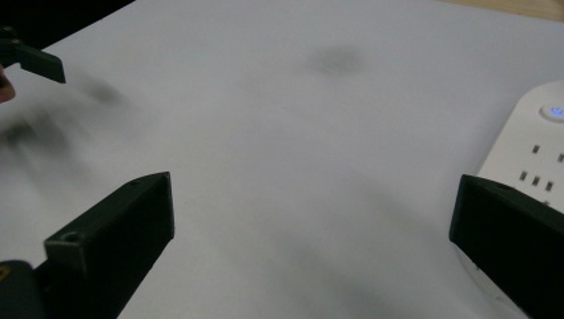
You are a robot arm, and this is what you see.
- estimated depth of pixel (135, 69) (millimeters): 374
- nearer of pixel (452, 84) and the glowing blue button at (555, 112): glowing blue button at (555, 112)
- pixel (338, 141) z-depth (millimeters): 246
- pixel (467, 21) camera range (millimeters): 308
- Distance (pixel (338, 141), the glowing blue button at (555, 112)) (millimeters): 146
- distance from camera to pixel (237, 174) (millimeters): 245
